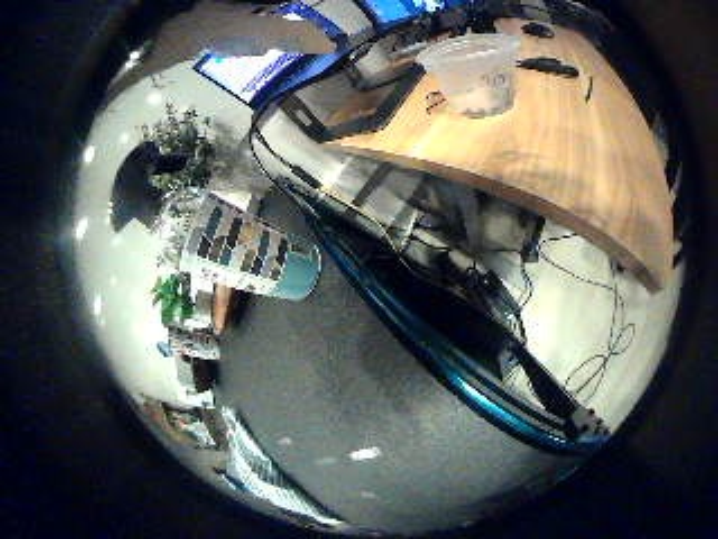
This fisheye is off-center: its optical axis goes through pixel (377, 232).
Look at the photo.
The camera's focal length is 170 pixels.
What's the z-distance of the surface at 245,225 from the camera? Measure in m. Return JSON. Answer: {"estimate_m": 0.111}
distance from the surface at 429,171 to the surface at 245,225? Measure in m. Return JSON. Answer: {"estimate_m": 0.194}
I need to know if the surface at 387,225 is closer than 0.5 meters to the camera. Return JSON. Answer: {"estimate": false}
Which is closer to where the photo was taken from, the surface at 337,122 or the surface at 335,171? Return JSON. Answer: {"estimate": "surface at 337,122"}
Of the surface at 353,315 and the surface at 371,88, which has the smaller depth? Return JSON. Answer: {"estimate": "surface at 353,315"}
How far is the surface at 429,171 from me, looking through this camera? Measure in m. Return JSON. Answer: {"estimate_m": 0.189}
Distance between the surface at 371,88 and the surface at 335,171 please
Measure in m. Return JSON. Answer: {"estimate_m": 0.345}
